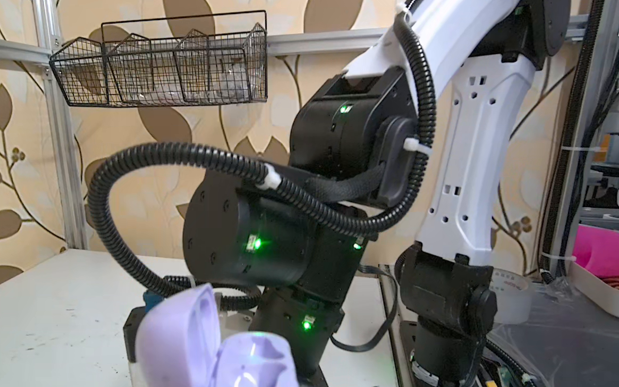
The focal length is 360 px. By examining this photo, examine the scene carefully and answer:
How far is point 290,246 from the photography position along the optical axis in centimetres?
19.9

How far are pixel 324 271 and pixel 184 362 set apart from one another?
0.16m

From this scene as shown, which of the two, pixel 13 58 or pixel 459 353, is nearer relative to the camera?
pixel 459 353

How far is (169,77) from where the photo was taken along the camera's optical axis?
0.68 m

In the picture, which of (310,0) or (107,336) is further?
(310,0)

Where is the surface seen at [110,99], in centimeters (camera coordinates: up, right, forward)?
(18.1, -40.9, 68.3)

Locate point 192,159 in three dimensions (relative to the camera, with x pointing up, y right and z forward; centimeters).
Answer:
(1.5, -5.6, 16.4)

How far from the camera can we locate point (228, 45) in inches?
26.05

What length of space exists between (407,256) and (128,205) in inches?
26.31

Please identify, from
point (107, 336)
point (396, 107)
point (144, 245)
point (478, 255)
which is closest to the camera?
point (396, 107)

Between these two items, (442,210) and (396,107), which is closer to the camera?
(396,107)

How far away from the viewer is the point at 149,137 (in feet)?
2.51

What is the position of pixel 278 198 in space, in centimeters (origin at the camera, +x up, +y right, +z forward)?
(-0.3, -1.8, 19.1)

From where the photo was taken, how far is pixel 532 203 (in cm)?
72.8

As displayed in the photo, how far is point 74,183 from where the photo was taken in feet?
2.58

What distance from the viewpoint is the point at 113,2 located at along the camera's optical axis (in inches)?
27.92

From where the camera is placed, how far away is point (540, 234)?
28.66 inches

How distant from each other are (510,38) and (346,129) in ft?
0.73

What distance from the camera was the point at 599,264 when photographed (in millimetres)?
691

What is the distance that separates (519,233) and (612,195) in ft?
2.25

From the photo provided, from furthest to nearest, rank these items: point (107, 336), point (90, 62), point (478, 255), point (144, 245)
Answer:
point (144, 245) → point (90, 62) → point (107, 336) → point (478, 255)

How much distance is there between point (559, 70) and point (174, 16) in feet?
2.31

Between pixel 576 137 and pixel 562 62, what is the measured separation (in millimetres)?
121
